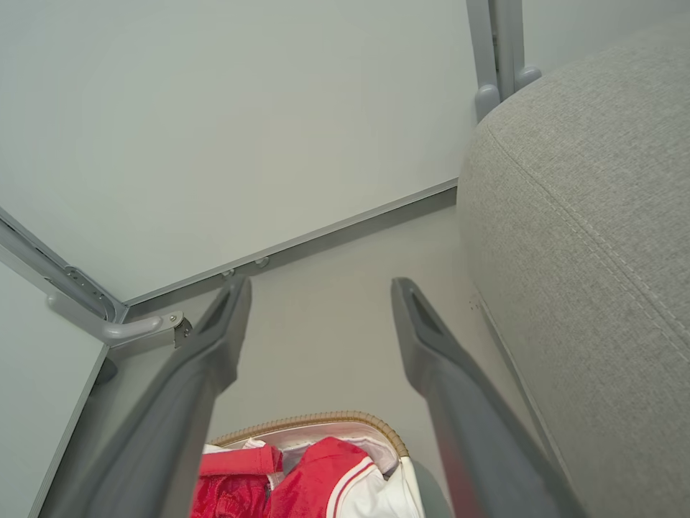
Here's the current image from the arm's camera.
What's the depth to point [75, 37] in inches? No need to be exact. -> 23
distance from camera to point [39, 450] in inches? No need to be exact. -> 27
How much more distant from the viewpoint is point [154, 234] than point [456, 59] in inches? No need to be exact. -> 8
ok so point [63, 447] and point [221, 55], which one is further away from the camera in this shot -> point [63, 447]
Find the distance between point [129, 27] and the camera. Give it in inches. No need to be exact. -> 23
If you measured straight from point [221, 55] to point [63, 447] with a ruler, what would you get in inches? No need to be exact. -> 36
